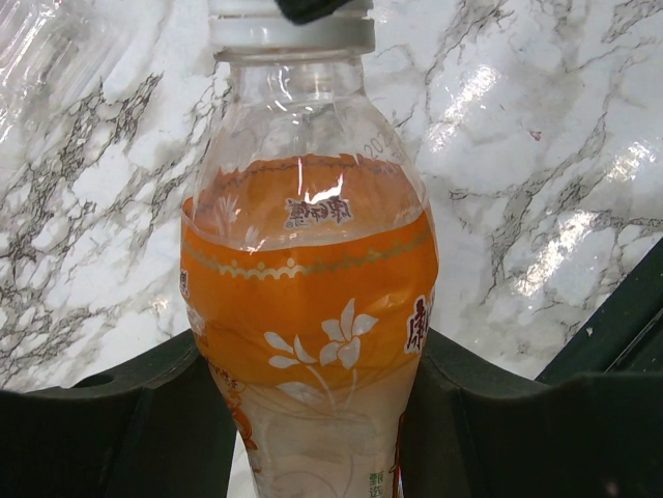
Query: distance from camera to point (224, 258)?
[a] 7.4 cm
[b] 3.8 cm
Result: a
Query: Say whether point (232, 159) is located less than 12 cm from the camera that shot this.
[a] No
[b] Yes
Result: b
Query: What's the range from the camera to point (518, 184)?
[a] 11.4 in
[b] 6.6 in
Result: a
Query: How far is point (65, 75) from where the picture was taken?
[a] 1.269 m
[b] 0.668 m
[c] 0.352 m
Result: c
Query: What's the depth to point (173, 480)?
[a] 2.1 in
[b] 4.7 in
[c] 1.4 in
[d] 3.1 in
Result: d
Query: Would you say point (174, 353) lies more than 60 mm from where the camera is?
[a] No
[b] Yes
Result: b
